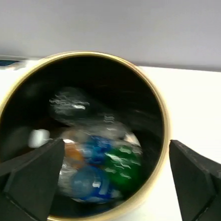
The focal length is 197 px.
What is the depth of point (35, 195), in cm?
10.3
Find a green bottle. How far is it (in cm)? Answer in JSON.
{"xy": [125, 162], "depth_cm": 29.8}
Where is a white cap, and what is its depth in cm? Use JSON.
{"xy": [40, 137], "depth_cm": 32.2}
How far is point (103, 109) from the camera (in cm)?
35.4
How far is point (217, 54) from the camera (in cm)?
53.3
